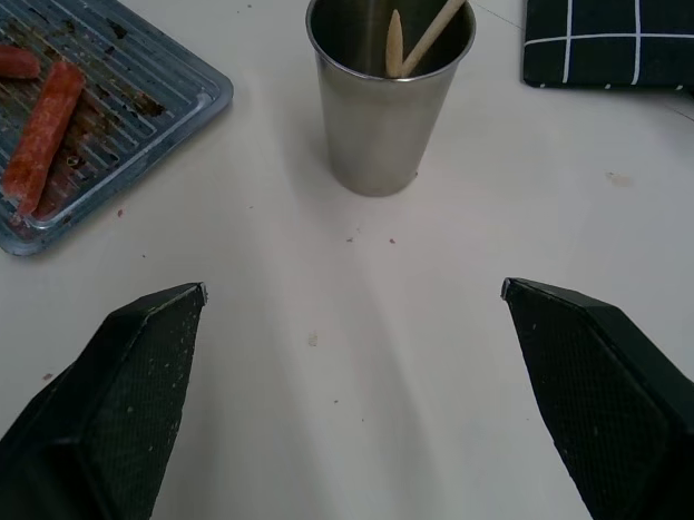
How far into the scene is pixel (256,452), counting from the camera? 7.3 inches
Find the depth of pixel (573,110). 10.5 inches
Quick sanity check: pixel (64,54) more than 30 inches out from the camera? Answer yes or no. no
